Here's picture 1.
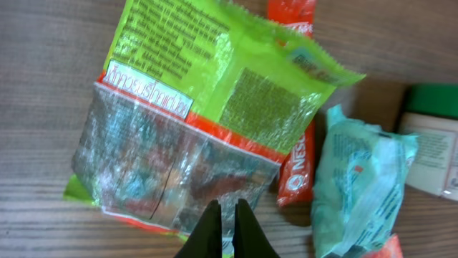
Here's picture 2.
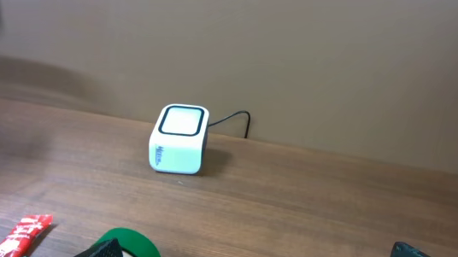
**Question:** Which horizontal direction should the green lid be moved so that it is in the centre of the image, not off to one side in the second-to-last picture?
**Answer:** left

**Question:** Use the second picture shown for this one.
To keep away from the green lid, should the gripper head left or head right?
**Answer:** right

